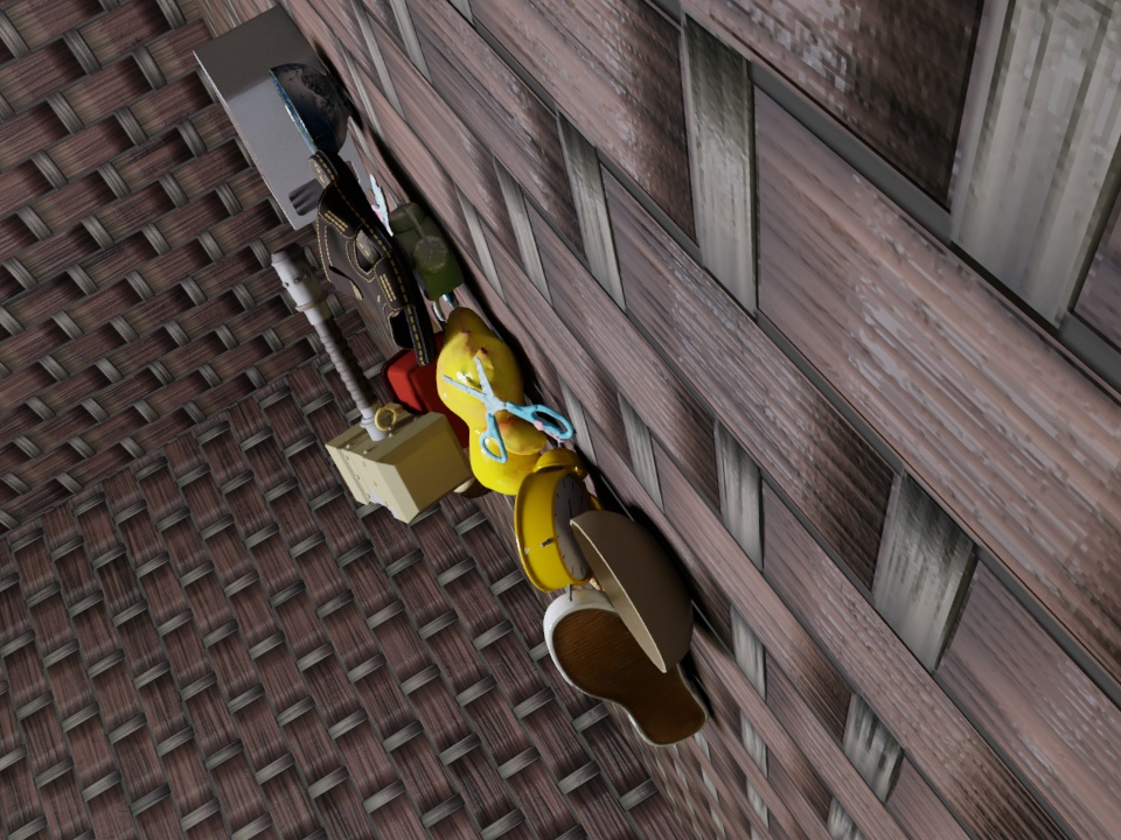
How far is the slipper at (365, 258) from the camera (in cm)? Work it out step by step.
Edges: (309, 158), (435, 356)
Physical size across the line of sight ≈ 24.0 cm
Size in pixels = √((435 - 309)² + (356 - 158)²) = 235 px
Focal length ≈ 1070 px
Depth = focal length · physical size / size in pixels = 1070 · 24.0 / 235 = 109.3 cm
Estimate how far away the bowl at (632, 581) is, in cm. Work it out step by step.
Edges: (589, 511), (685, 655)
Physical size across the line of sight ≈ 14.9 cm
Size in pixels = √((685 - 589)² + (655 - 511)²) = 173 px
Depth = focal length · physical size / size in pixels = 1070 · 14.9 / 173 = 92.2 cm
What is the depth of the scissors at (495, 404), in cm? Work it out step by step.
Edges: (442, 375), (574, 433)
Physical size across the line of sight ≈ 13.6 cm
Size in pixels = √((574 - 442)² + (433 - 375)²) = 144 px
Depth = focal length · physical size / size in pixels = 1070 · 13.6 / 144 = 101.1 cm
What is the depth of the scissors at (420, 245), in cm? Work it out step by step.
Edges: (401, 203), (451, 299)
Physical size across the line of sight ≈ 12.0 cm
Size in pixels = √((451 - 401)² + (299 - 203)²) = 108 px
Depth = focal length · physical size / size in pixels = 1070 · 12.0 / 108 = 118.9 cm
